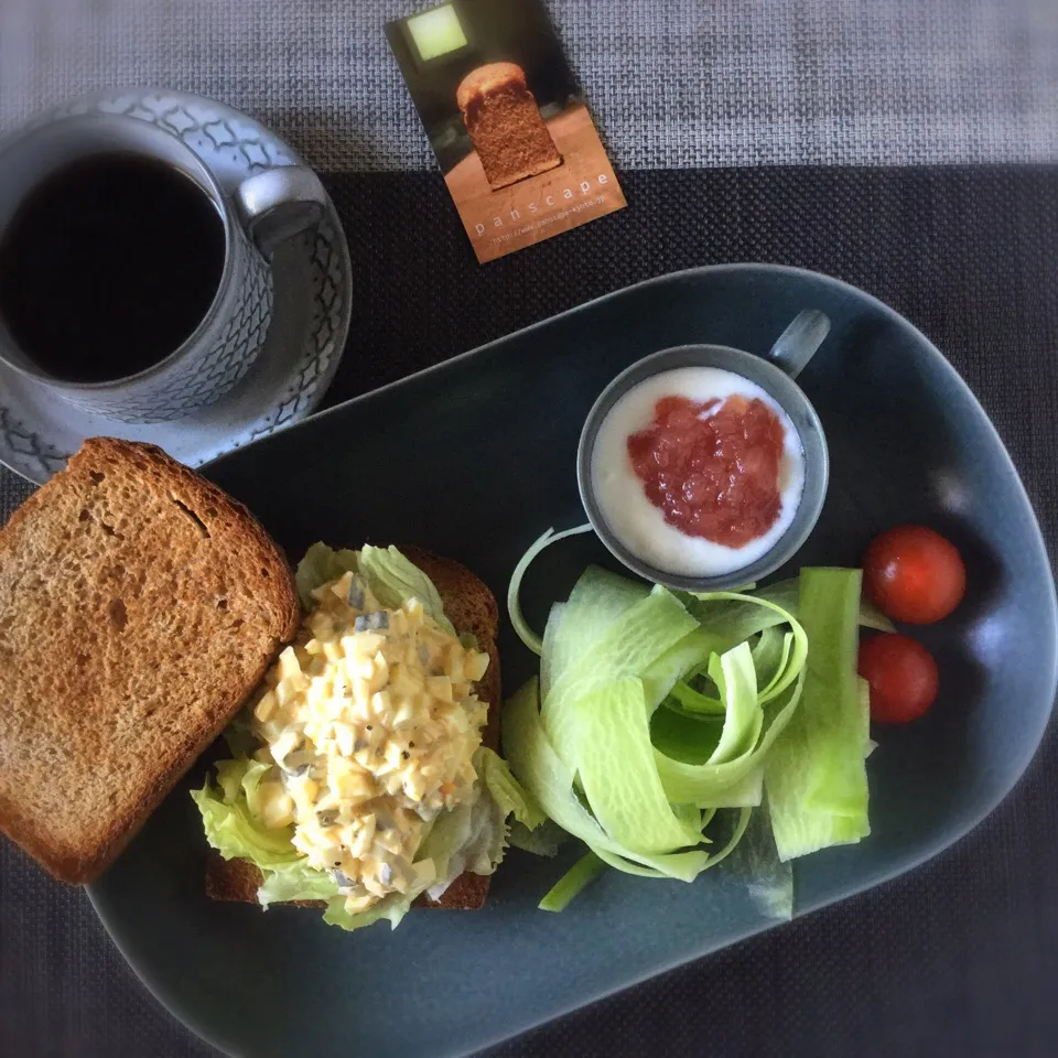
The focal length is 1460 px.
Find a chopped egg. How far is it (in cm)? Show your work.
Pixel: (366, 735)
Edges: (353, 910), (359, 580)
Size in pixels = sqrt((359 - 353)**2 + (910 - 580)**2) = 330 px
Physical size ~ 9.7 cm
Depth = focal length * physical size / size in pixels = 1460 * 9.7 / 330 = 42.9 cm
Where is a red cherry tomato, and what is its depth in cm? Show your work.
Pixel: (914, 574)
Edges: (868, 547), (958, 602)
Size in pixels = sqrt((958 - 868)**2 + (602 - 547)**2) = 105 px
Physical size ~ 3.4 cm
Depth = focal length * physical size / size in pixels = 1460 * 3.4 / 105 = 47.3 cm
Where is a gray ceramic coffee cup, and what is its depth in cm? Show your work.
Pixel: (773, 385)
Edges: (632, 570), (823, 314)
Size in pixels = sqrt((823 - 632)**2 + (570 - 314)**2) = 319 px
Physical size ~ 10.1 cm
Depth = focal length * physical size / size in pixels = 1460 * 10.1 / 319 = 46.2 cm
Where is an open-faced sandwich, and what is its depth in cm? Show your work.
Pixel: (371, 748)
Edges: (325, 917), (428, 553)
Size in pixels = sqrt((428 - 325)**2 + (917 - 553)**2) = 378 px
Physical size ~ 11.4 cm
Depth = focal length * physical size / size in pixels = 1460 * 11.4 / 378 = 44.0 cm
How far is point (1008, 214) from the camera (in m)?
0.512
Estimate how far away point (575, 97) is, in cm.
50.1
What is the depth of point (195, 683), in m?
0.445
